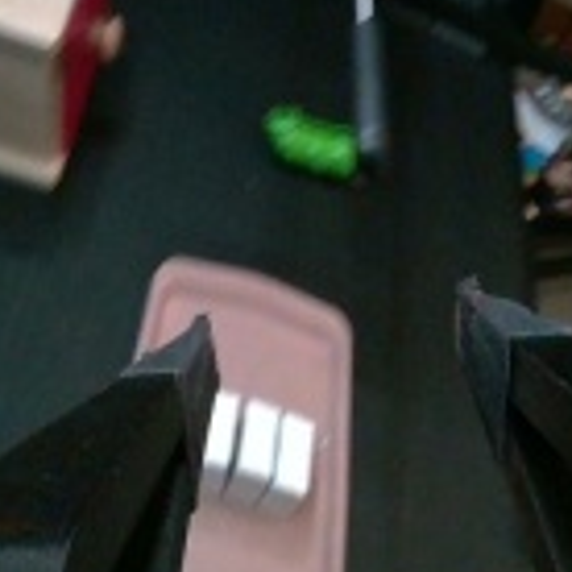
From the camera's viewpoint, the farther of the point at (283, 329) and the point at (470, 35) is the point at (470, 35).
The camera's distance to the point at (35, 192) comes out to 48.5 cm.
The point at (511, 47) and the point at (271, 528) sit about 51.4 cm from each other.
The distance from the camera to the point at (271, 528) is 42.4 cm.
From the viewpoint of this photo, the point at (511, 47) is 72.2 cm away.
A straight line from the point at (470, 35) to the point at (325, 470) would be 45.1 cm long.
